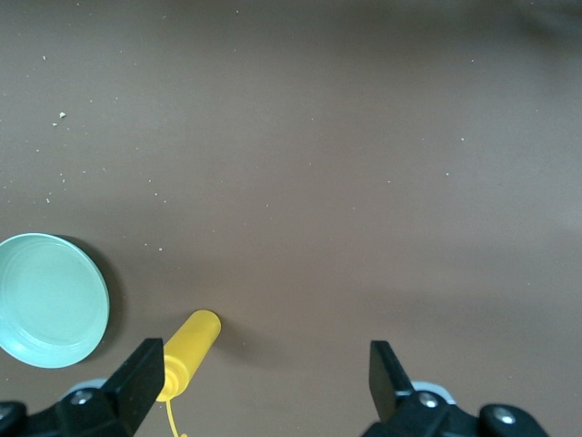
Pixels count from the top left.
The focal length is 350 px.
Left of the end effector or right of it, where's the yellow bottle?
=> left
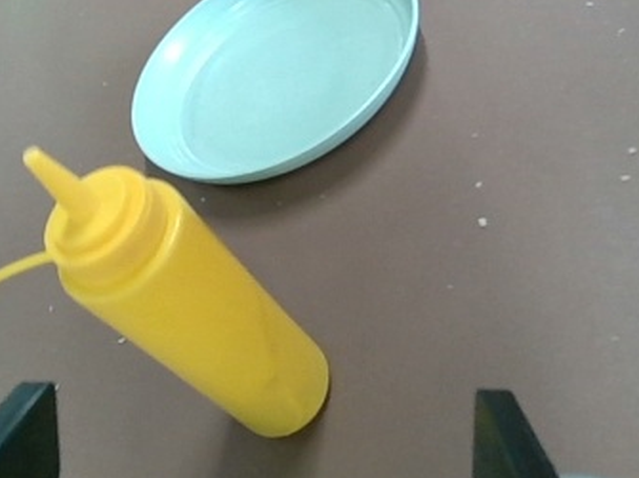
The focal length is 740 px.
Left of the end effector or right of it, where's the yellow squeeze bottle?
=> left
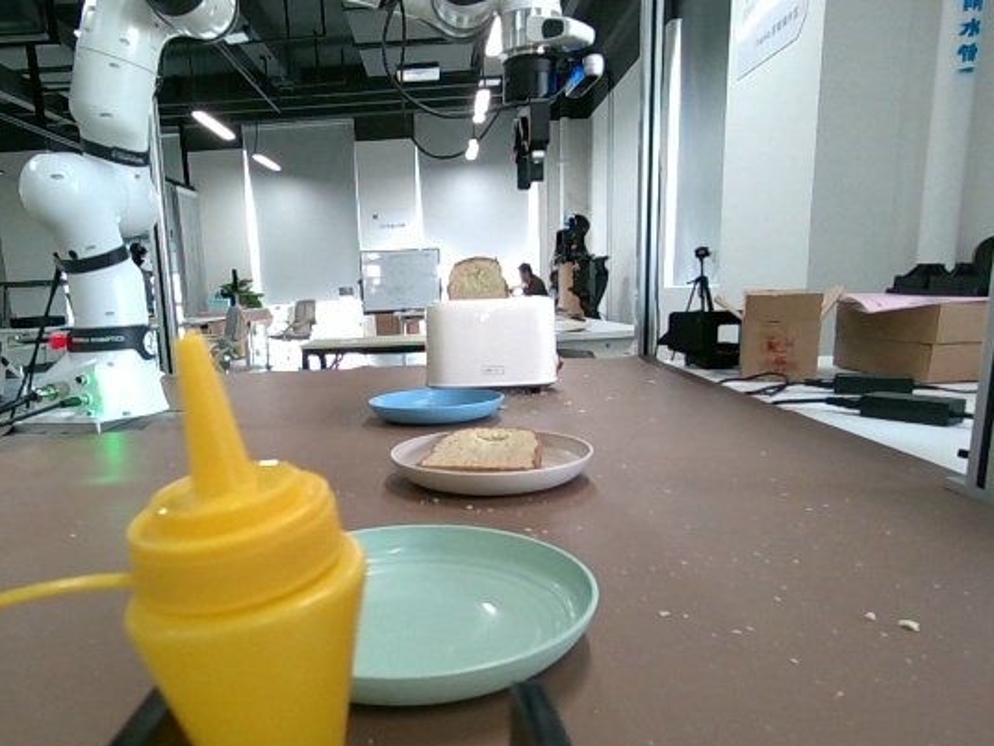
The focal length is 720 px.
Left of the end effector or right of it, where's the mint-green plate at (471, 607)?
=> right
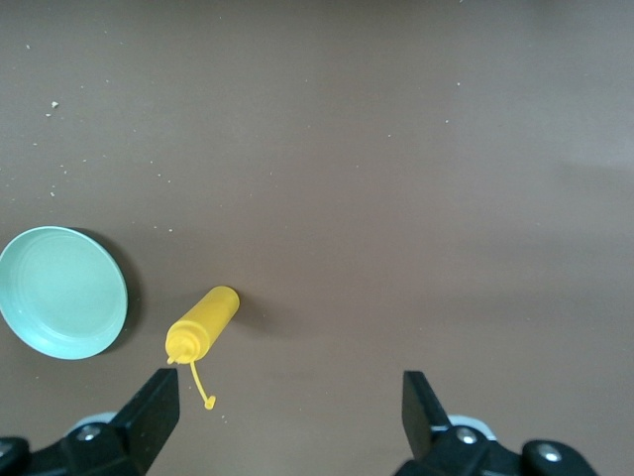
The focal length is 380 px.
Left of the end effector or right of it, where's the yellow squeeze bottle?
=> left
